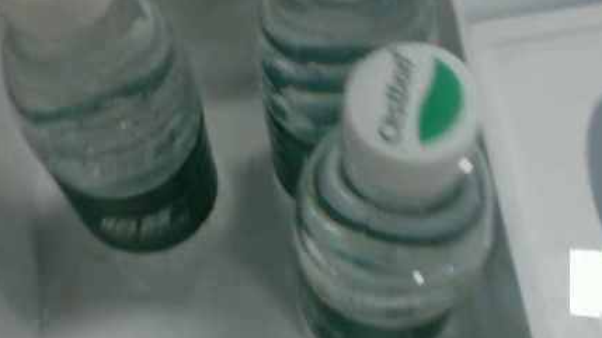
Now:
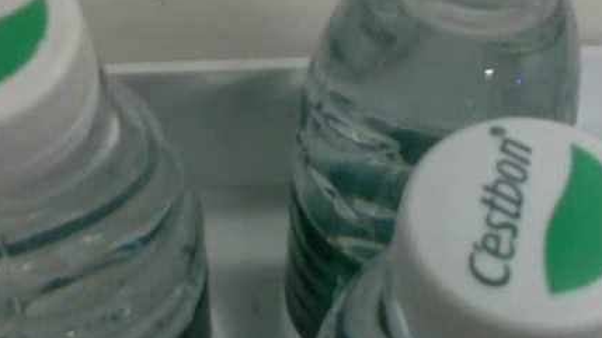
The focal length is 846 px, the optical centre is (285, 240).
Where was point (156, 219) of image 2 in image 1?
[158, 62]
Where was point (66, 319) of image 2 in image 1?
[110, 134]
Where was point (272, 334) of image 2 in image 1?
[268, 181]
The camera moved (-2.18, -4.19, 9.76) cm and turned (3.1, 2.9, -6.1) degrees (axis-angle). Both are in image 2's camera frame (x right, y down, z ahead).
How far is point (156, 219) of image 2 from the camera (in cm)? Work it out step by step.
In image 1: (158, 62)
Lens distortion: small
Corrected for the turn = (158, 62) rotated by (-3.1, -2.9, 6.1) degrees = (133, 93)
Shift in y = 93 − 219 = -126 px
Pixels from centre = 93 − 240 = -147 px
Depth = (focal length × move down − pixels from centre × move ahead) ÷ shift = (846 × (-4.19) − (-147) × 9.76) ÷ (-126) = (-3544.74 − (-1434.72)) ÷ (-126) = -2110.02 ÷ (-126) = 16.7 cm
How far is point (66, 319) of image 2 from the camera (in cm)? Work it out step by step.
In image 1: (110, 134)
Lens distortion: small
Corrected for the turn = (110, 134) rotated by (-3.1, -2.9, 6.1) degrees = (76, 159)
Shift in y = 159 − 319 = -160 px
Pixels from centre = 159 − 240 = -81 px
Depth = (focal length × move down − pixels from centre × move ahead) ÷ shift = (846 × (-4.19) − (-81) × 9.76) ÷ (-160) = (-3544.74 − (-790.56)) ÷ (-160) = -2754.18 ÷ (-160) = 17.2 cm
